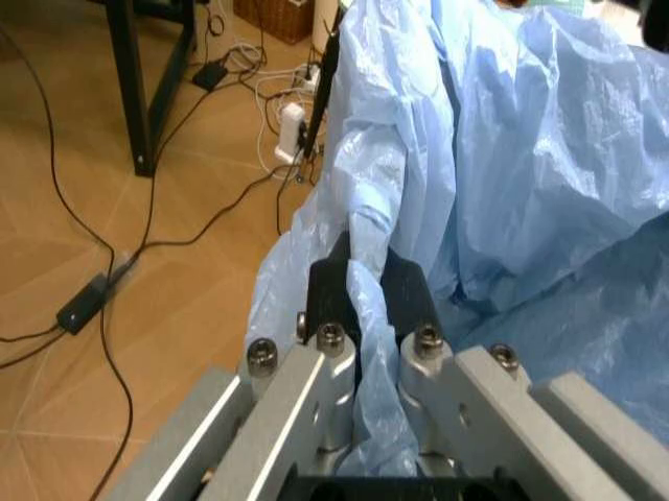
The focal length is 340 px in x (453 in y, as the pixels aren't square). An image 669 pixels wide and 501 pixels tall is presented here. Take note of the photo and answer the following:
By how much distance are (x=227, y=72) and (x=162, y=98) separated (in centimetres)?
39.3

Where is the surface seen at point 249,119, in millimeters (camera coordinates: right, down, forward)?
(-361, -431, 1445)

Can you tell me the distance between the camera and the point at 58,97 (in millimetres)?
1247

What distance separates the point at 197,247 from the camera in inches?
41.48

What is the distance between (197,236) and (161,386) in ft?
1.246

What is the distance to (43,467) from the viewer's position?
698 mm

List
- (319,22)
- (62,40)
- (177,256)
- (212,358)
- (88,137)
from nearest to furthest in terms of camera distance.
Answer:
1. (212,358)
2. (177,256)
3. (88,137)
4. (62,40)
5. (319,22)

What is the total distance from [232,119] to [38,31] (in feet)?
2.857

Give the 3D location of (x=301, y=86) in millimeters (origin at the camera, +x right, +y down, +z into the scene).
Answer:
(-158, -621, 1669)

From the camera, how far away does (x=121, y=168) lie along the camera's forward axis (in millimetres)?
1147

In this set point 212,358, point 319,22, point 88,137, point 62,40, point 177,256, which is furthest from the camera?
point 319,22

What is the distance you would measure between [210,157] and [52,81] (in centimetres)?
65.4

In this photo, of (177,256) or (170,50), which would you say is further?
(170,50)

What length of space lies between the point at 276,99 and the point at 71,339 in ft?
3.548

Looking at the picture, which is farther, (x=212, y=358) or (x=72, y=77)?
(x=72, y=77)

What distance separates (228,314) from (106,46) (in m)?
1.194

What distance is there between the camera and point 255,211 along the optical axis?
1188mm

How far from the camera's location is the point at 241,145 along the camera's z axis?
1.350 m

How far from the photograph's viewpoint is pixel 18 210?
3.213 feet

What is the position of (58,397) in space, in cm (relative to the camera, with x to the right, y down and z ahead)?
(-63.1, 24.7, 76.5)

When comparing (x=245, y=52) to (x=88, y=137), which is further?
(x=245, y=52)

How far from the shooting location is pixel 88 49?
143.7 centimetres

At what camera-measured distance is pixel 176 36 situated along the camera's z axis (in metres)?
1.647
